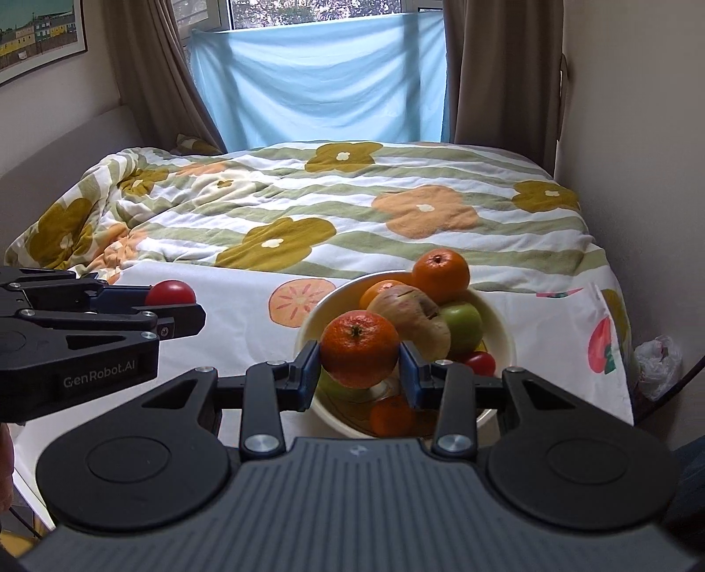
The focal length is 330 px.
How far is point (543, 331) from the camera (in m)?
0.315
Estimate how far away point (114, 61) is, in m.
1.146
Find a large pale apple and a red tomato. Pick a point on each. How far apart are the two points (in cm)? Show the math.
Large pale apple: at (412, 312), depth ~ 23.0 cm
Red tomato: at (167, 292), depth ~ 16.7 cm
Difference in the image plane ~ 14.9 cm
Depth difference = 23.0 - 16.7 = 6.3 cm
Total distance = sqrt(difference in the image plane**2 + depth difference**2) = sqrt(14.9**2 + 6.3**2) = 16.2 cm
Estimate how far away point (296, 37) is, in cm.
125.5
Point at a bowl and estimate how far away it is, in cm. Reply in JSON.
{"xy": [346, 412], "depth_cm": 25.3}
